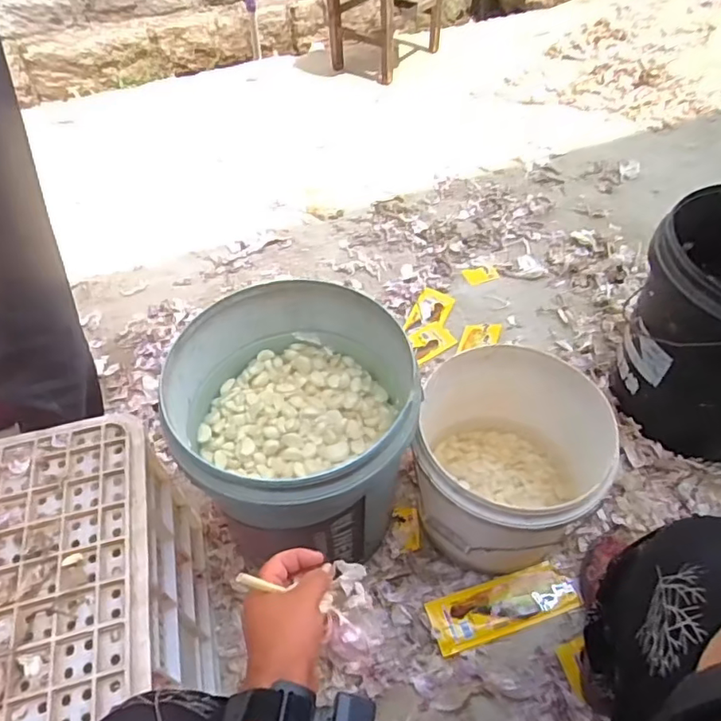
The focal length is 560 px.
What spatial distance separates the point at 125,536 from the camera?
23.56 inches

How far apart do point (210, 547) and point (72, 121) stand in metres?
1.568

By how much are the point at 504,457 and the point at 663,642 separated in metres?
0.532

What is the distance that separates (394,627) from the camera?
0.797m

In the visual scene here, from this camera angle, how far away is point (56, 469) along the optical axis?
649 mm

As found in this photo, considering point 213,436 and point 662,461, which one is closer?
point 213,436

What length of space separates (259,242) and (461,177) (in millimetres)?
596

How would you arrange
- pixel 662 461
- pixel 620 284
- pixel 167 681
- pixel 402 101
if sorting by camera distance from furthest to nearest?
pixel 402 101 > pixel 620 284 > pixel 662 461 > pixel 167 681

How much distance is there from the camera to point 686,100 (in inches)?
79.23

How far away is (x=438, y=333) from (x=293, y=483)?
0.669 m

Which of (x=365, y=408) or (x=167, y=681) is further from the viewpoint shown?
(x=365, y=408)

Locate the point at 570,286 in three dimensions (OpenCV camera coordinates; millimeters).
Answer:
(483, -171, 1298)

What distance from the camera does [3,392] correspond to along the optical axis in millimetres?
671

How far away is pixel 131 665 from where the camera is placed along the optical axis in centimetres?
52.1

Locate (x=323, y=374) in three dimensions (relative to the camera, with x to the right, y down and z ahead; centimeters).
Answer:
(-5.3, 2.0, 80.3)

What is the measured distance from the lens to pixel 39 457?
655mm

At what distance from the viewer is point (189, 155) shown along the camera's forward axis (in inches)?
67.10

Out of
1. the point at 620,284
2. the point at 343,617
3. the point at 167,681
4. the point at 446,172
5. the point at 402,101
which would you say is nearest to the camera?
the point at 343,617

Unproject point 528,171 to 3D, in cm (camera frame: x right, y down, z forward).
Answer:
(47.9, -54.1, 161.2)

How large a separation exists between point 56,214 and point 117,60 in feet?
4.931

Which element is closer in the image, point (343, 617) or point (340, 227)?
point (343, 617)

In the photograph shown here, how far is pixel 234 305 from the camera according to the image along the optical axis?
752 mm

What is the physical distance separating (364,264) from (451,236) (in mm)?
237
